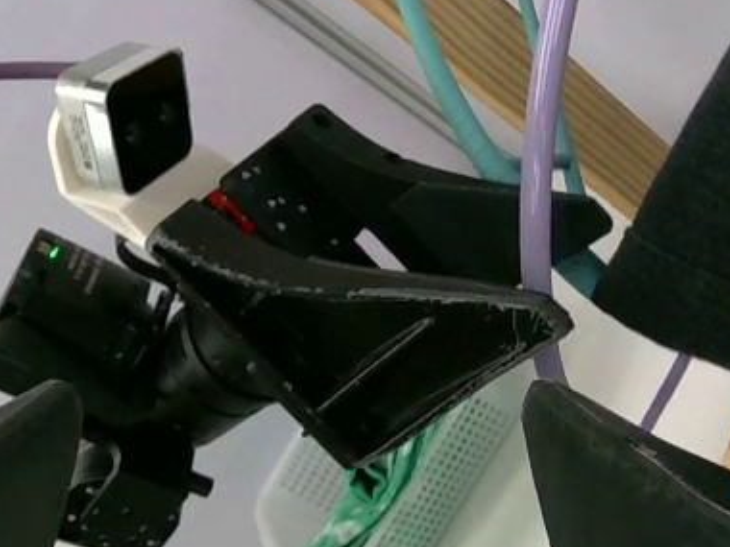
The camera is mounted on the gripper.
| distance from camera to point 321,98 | 0.985 metres |
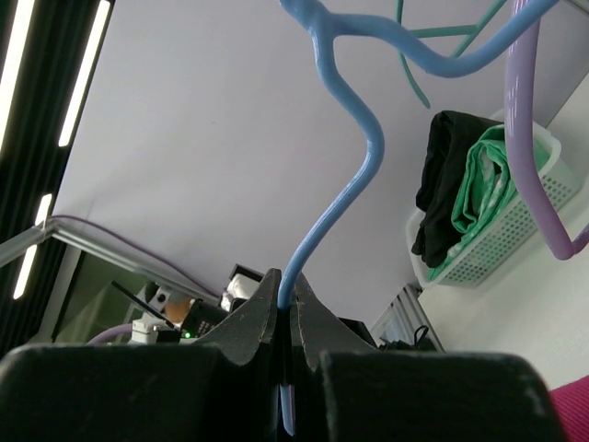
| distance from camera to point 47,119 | 2.561 metres |
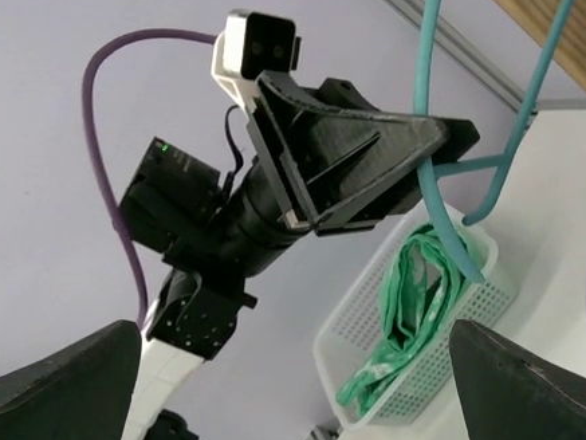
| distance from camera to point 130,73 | 0.796 metres |
